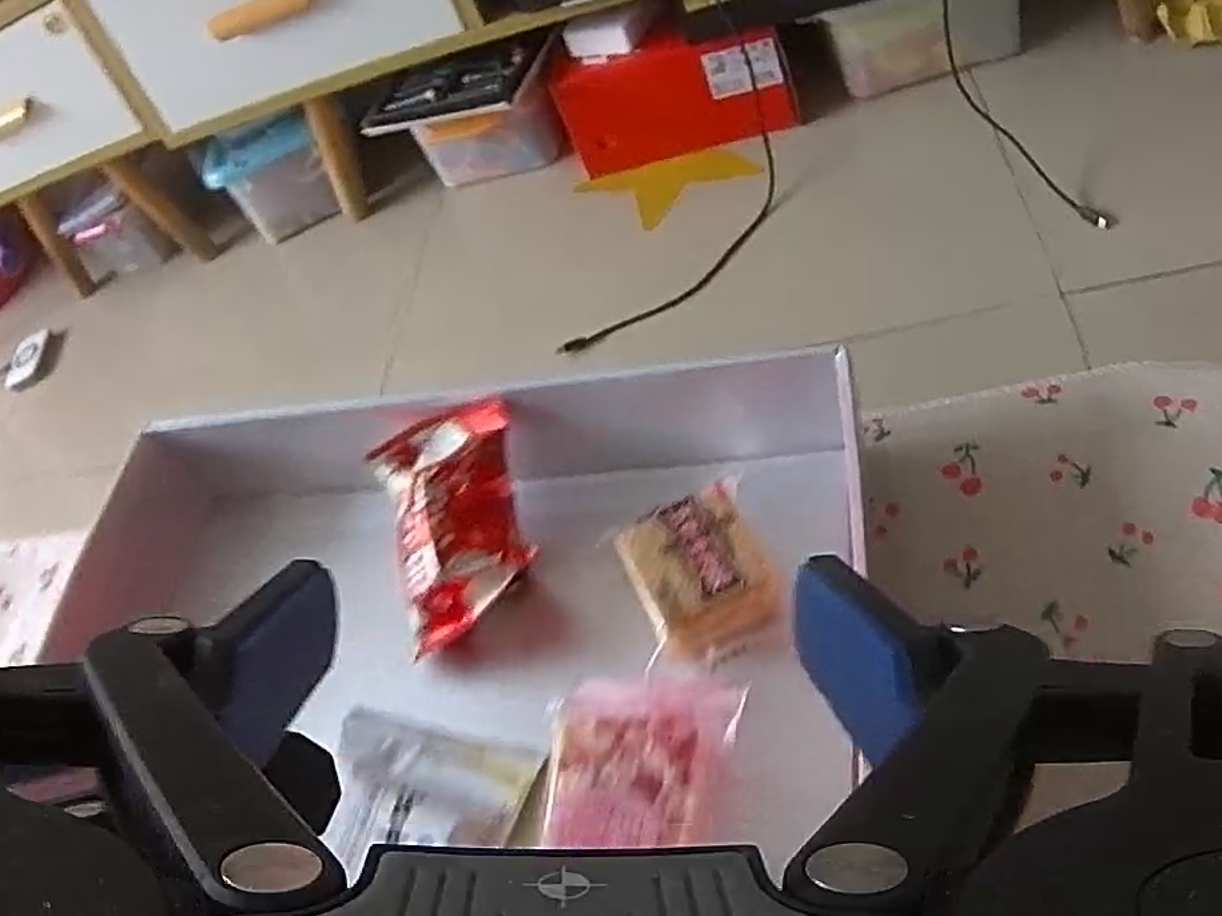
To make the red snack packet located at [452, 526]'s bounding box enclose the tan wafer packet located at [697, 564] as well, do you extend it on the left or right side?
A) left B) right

B

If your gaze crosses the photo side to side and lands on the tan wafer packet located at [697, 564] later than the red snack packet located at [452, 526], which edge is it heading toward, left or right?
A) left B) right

B

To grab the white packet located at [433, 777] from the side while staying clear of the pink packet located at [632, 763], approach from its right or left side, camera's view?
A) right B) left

B

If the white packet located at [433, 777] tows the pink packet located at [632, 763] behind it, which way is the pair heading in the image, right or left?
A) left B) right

A

